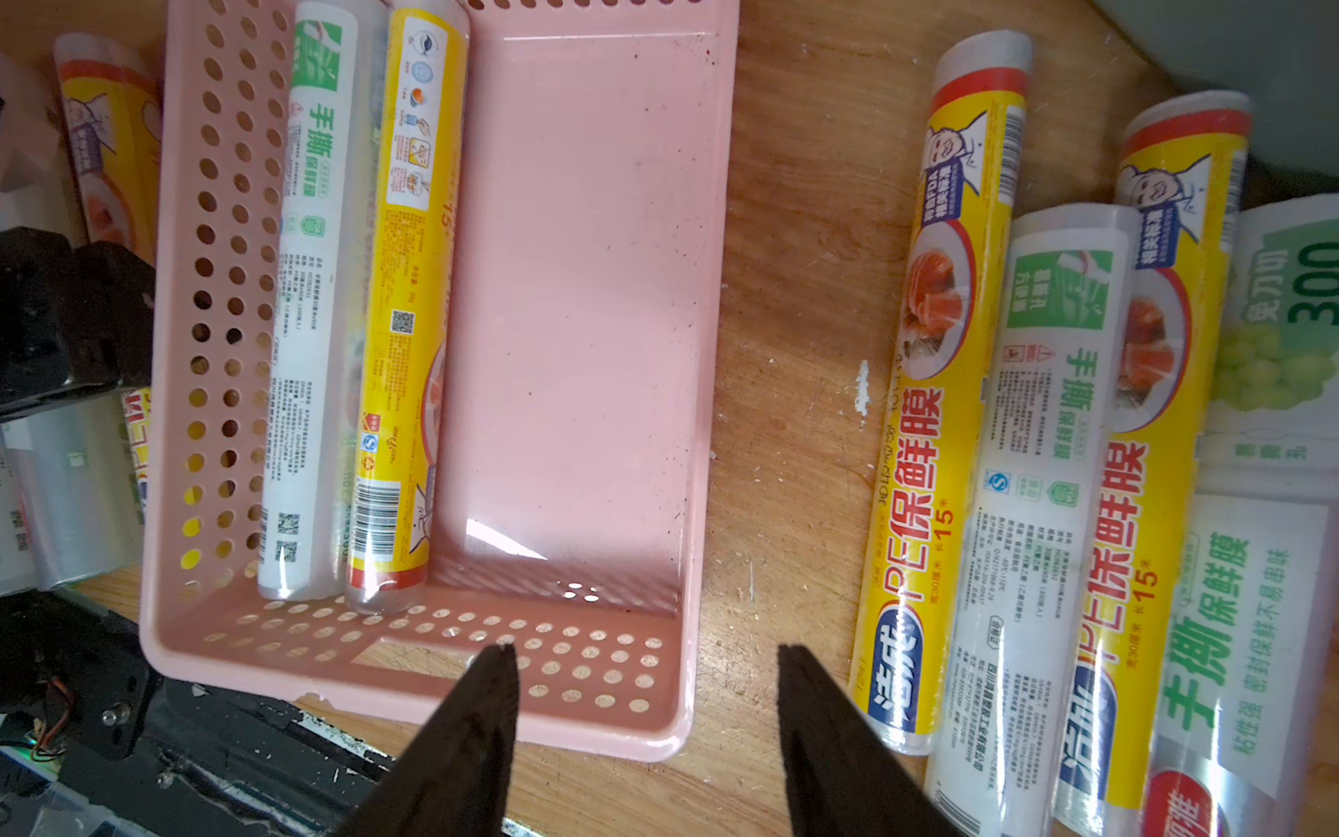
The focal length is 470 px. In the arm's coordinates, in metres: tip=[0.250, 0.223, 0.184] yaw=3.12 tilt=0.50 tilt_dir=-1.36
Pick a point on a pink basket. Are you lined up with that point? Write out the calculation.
Pink basket: at (602, 82)
Spot straight below the gripper: (687, 556)
Error right in the picture ≈ -0.056 m
Error up in the picture ≈ 0.229 m
Picture right, in the arm's axes = (cos(yaw), sin(yaw)) = (cos(3.12), sin(3.12)) = (-1.000, 0.022)
Picture up, in the arm's axes = (-sin(yaw), cos(yaw)) = (-0.022, -1.000)
Move = error right × picture right + error up × picture up = -0.056 × (-1.000, 0.022) + 0.229 × (-0.022, -1.000) = (0.051, -0.230) m
Goal = tip + move = (0.250, 0.223) + (0.051, -0.230) = (0.301, -0.007) m
Length of the move = √(0.051² + (-0.230)²) = 0.236 m
Lined up (within 0.02 m)? 0.236 ≥ 0.02, so no
